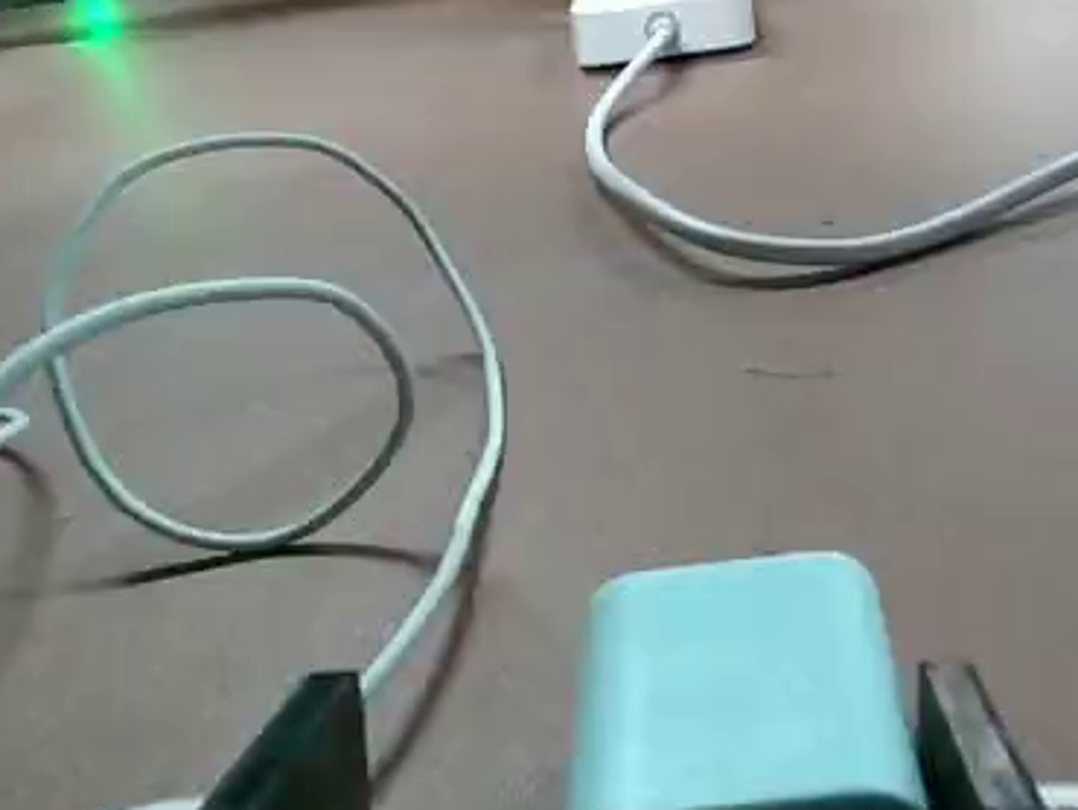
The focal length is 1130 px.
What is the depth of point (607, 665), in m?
0.14
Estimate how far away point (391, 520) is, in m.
0.22
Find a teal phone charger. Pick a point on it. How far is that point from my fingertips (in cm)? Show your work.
Where the fingertips would meet: at (647, 691), depth ≈ 15.6 cm
Teal phone charger: at (741, 726), depth ≈ 13.0 cm
Forward = object depth - fingertip depth = 13.0 - 15.6 = -2.6 cm
Right of the fingertips ≈ 1.2 cm
Down from the fingertips ≈ -0.5 cm
Total distance = √(forward² + right² + down²) = √((-2.6)² + 1.2² + (-0.5)²) = 2.9 cm
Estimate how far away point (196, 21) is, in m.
0.87
